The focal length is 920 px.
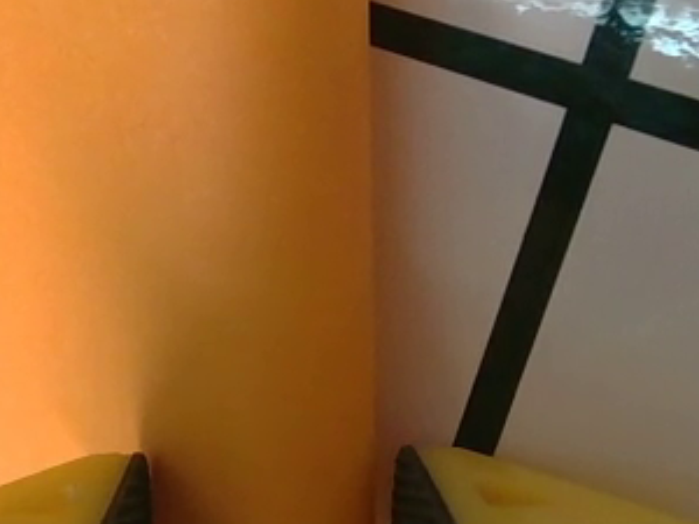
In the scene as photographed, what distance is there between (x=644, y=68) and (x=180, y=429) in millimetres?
54

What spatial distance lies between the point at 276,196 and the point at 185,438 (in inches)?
1.08

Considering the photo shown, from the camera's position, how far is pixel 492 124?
0.09 m

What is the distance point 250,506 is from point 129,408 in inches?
0.65

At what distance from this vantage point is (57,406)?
0.10 metres

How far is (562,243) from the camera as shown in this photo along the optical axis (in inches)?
3.36

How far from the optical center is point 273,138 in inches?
3.01

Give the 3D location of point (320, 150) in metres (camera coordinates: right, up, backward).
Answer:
(-0.003, 0.010, -0.078)

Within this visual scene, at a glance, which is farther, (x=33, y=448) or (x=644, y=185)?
(x=33, y=448)

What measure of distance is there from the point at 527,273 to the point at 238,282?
27 millimetres

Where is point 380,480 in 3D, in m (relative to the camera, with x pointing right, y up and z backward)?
(0.003, -0.023, -0.101)

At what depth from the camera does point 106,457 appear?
8.8cm

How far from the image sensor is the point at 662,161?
0.08m

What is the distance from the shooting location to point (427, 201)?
0.09 meters

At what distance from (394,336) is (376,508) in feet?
0.06

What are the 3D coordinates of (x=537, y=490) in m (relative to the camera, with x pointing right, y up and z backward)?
(0.016, -0.019, -0.083)

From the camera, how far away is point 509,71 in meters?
0.08

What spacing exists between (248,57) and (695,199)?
1.54 inches

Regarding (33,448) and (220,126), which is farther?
(33,448)

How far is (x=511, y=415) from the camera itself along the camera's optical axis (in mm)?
92

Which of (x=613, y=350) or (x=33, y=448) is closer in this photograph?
(x=613, y=350)
